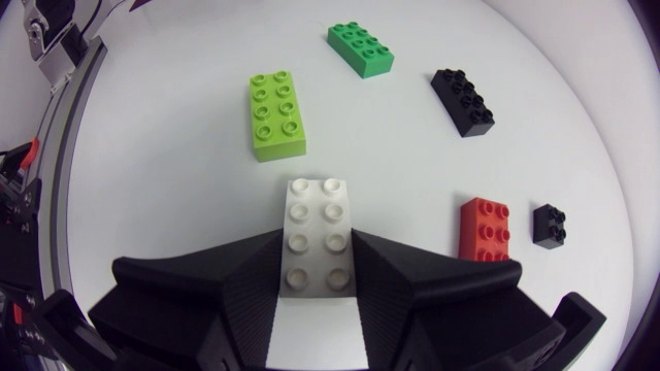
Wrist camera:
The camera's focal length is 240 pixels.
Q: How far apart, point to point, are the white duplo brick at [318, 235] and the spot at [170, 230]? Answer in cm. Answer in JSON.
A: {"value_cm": 9.9}
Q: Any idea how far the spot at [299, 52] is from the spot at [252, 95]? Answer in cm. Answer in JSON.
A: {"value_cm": 8.5}
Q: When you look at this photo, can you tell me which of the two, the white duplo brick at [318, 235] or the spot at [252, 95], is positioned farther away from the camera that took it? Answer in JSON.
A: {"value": "spot at [252, 95]"}
